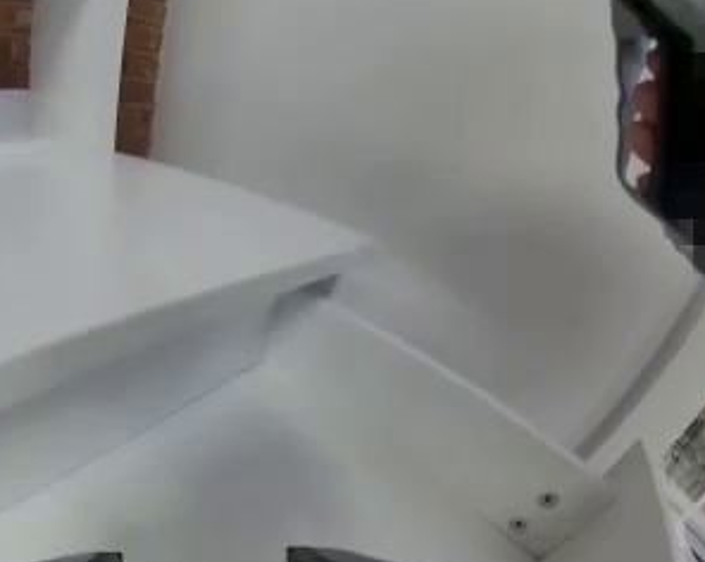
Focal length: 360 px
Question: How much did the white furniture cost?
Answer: The photo can't tell us that.

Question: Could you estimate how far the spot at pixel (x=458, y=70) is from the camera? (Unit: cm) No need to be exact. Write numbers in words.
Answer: Fifty-six centimetres

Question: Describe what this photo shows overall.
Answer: A piece of white furniture with a flat top stands by a pale wall, with its drawer pulled open and no objects visible in the part we can see. Some brickwork shows at the upper left, and a hand holding a dark device or handle is at the upper right. Dark tips, probably the gripper's, poke in at the bottom edge.

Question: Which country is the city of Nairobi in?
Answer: Nairobi is in Kenya.

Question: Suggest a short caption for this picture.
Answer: Robot's view into a white drawer

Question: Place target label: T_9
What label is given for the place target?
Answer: T_9

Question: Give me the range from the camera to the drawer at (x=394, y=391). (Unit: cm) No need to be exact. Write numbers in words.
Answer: Twenty-six centimetres

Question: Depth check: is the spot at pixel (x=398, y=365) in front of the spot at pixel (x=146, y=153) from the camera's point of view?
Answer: Yes

